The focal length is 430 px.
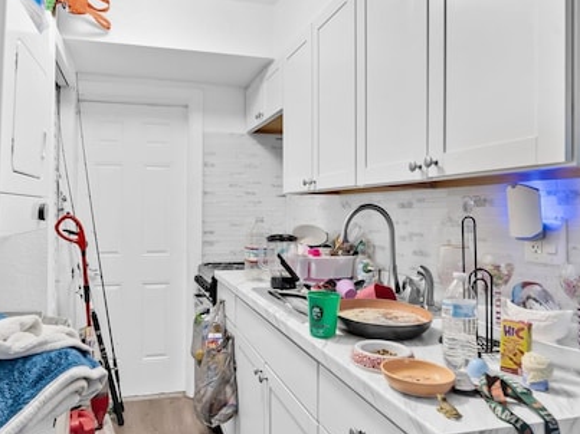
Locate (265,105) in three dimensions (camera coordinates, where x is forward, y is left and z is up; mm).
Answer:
(2642, 164, 692)

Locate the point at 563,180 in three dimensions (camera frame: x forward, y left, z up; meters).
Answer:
(1.23, -0.71, 0.10)

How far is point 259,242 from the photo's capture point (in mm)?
3043

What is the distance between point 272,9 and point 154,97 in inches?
38.1

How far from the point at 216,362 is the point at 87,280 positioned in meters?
0.93

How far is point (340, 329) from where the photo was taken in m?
1.32

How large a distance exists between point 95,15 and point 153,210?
4.24ft

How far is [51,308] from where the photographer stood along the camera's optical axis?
2.17 meters

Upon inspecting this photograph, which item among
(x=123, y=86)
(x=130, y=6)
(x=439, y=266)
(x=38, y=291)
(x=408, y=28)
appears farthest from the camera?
(x=123, y=86)

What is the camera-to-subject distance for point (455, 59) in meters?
1.15

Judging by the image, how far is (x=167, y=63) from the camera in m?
2.59

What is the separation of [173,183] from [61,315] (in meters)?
1.15

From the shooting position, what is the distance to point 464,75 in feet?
3.68

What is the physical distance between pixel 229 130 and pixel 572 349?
247cm

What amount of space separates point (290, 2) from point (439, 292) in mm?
1768

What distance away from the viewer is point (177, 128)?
2997 mm

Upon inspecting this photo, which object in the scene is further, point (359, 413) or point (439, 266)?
point (439, 266)

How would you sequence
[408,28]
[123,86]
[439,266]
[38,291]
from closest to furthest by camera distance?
[408,28] → [439,266] → [38,291] → [123,86]

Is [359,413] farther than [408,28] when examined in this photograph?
No

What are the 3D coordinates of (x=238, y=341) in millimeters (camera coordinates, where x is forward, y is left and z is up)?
(1994, 252, -586)

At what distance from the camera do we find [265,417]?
5.26ft

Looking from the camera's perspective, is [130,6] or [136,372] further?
[136,372]

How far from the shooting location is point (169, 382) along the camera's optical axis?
2958 millimetres
